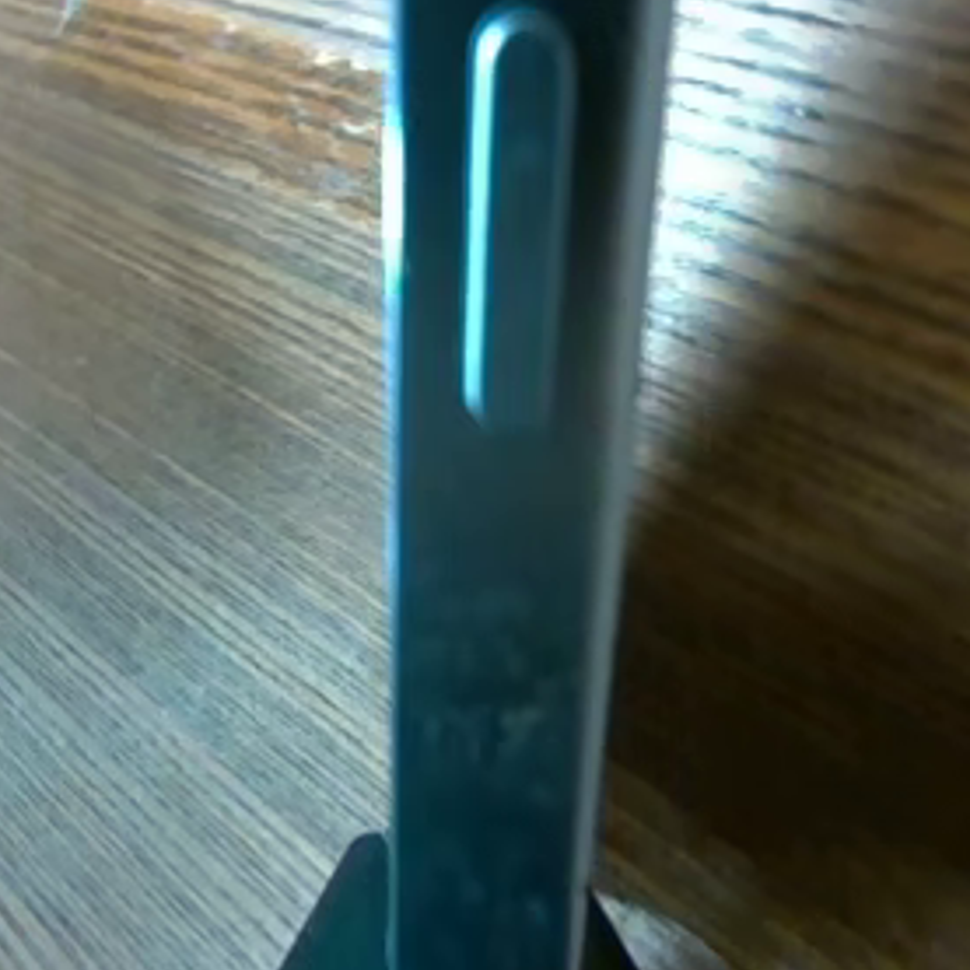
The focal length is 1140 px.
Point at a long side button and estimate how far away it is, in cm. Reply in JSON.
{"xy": [523, 215], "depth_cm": 4.8}
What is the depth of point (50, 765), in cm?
17.8
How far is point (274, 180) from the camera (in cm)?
14.8
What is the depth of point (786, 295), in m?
0.107
